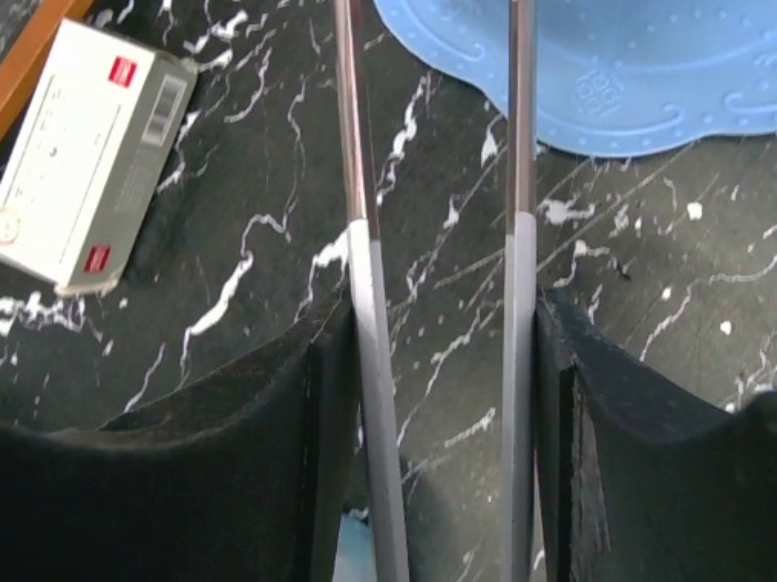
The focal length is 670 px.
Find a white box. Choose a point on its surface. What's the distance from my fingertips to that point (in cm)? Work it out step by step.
Where the fingertips would meet: at (445, 299), depth ≈ 14.9 cm
White box: at (108, 107), depth ≈ 29.3 cm
Ahead = object depth − fingertip depth = 29.3 − 14.9 = 14.4 cm
Right of the fingertips ≈ -15.8 cm
Down from the fingertips ≈ -6.8 cm
Total distance = √(ahead² + right² + down²) = √(14.4² + (-15.8)² + (-6.8)²) = 22.4 cm
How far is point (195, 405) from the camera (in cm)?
8.0
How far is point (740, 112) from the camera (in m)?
0.26
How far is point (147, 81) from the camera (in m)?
0.29
